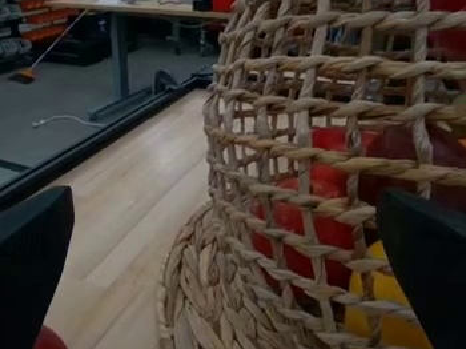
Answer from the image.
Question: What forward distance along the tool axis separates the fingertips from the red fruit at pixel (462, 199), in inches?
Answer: 2.3 in ahead.

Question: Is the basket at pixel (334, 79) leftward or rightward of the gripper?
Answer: Should be right.

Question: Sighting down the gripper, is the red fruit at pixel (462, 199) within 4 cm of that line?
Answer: nope

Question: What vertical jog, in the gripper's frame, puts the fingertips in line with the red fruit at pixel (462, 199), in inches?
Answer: You'd move 1.1 in down.

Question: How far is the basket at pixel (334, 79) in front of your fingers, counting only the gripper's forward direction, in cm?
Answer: Roughly 10.6 cm ahead of the tips.

